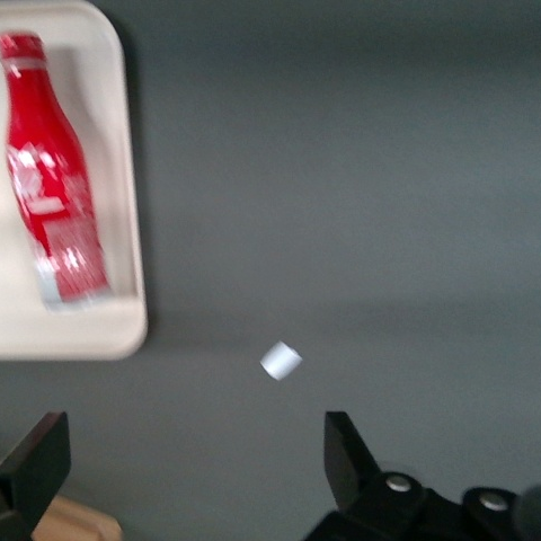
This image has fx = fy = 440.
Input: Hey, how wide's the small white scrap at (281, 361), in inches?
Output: Roughly 1.2 in.
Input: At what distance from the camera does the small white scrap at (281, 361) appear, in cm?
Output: 37.0 cm or so.
